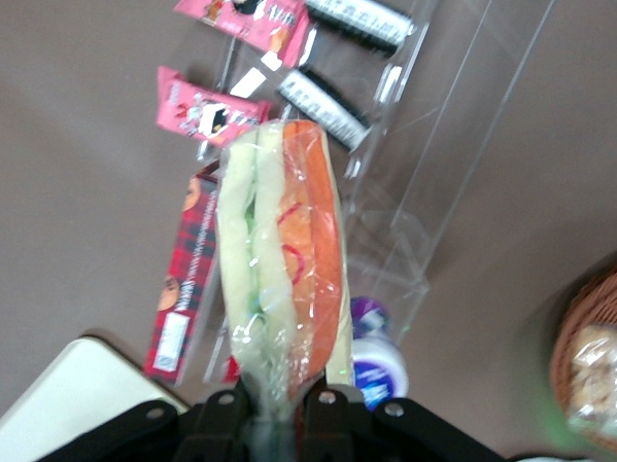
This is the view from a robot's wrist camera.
How far away does the surface at (156, 244) sit from the point where this was shot, in millimeters? Tell me briefly.

Approximately 505 millimeters.

does the camera sit more than 300 millimeters from the surface at (29, 101)
Reply YES or NO.

YES

What's the z-distance of the surface at (307, 167) from the camera, in millimeters? Tell me briefly.

Roughly 166 millimeters.

In this image, is the surface at (471, 204) over 600 millimeters away from the camera? Reply YES or NO.

NO

